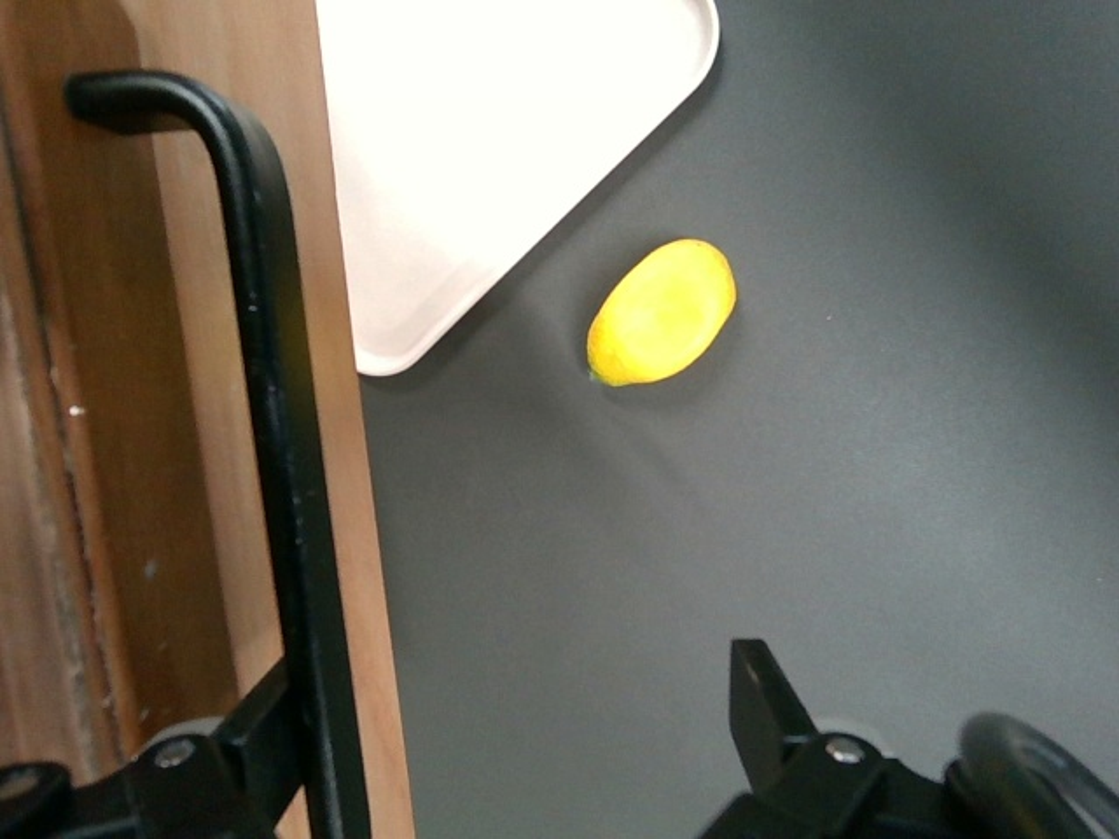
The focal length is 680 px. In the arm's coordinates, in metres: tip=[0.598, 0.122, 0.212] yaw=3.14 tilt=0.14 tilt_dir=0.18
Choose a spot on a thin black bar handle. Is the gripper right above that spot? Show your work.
Thin black bar handle: pixel (282, 420)
Spot straight below the gripper: (608, 452)
Offset right in the picture ~ -0.031 m
Offset up in the picture ~ 0.060 m
Picture right, in the arm's axes = (cos(yaw), sin(yaw)) = (cos(3.14), sin(3.14)) = (-1.000, 0.002)
Picture up, in the arm's axes = (-sin(yaw), cos(yaw)) = (-0.002, -1.000)
Move = offset right * picture right + offset up * picture up = -0.031 * (-1.000, 0.002) + 0.060 * (-0.002, -1.000) = (0.031, -0.060) m
Target = tip + move = (0.598, 0.122) + (0.031, -0.060) = (0.629, 0.062) m
Length of the move = sqrt(0.031**2 + (-0.060)**2) = 0.068 m
Lined up (within 0.02 m)? 0.068 >= 0.02, so no
